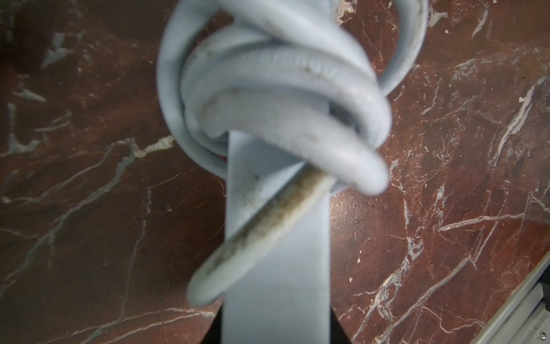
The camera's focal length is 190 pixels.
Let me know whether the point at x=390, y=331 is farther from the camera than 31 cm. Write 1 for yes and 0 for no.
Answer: 0
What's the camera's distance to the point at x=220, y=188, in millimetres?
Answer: About 117 mm.
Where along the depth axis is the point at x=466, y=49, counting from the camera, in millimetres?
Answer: The camera is 177 mm from the point at x=466, y=49.
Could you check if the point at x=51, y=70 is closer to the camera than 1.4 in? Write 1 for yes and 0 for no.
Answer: 0
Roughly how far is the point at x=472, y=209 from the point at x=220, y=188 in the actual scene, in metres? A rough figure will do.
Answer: Roughly 0.25 m.
